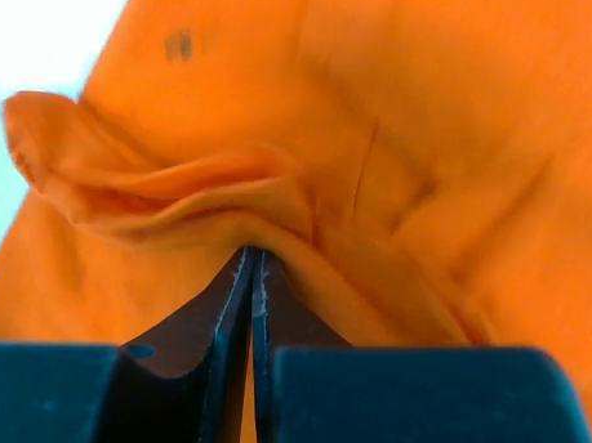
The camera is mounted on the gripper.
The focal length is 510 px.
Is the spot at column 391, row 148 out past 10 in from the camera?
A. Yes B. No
B. No
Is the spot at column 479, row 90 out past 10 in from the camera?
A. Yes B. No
B. No
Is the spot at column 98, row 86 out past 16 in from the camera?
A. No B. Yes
A. No
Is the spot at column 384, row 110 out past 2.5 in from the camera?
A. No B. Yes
B. Yes
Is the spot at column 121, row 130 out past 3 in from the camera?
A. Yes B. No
A. Yes
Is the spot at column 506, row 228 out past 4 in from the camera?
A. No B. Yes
B. Yes
